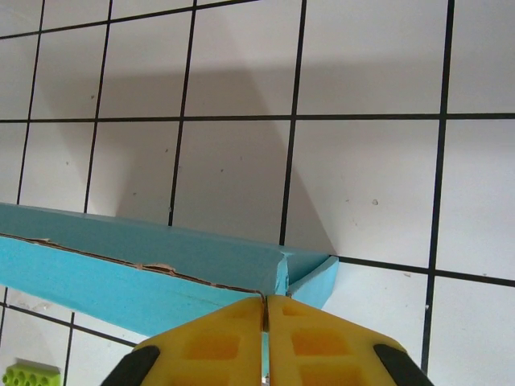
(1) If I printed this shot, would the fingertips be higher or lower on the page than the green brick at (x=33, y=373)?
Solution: higher
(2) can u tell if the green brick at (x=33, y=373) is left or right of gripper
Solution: left
